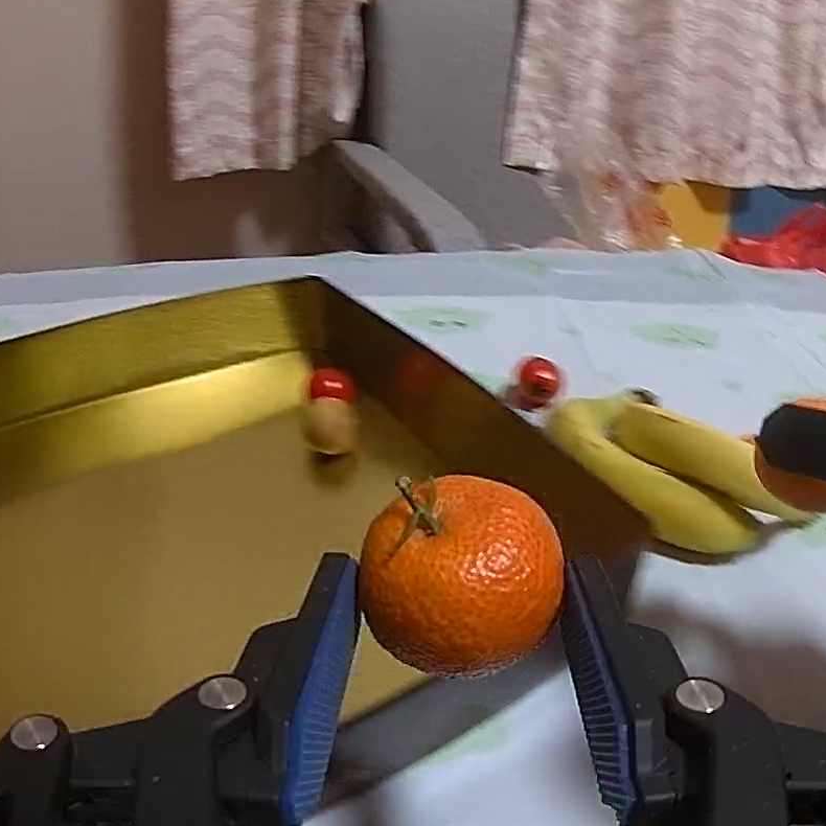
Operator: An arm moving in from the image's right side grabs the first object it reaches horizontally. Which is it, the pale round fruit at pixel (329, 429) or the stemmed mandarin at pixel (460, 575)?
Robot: The stemmed mandarin.
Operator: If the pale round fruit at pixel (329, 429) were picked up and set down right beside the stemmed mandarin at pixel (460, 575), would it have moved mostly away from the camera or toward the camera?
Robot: Toward the camera.
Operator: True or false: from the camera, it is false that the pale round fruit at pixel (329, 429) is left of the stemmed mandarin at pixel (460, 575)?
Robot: False.
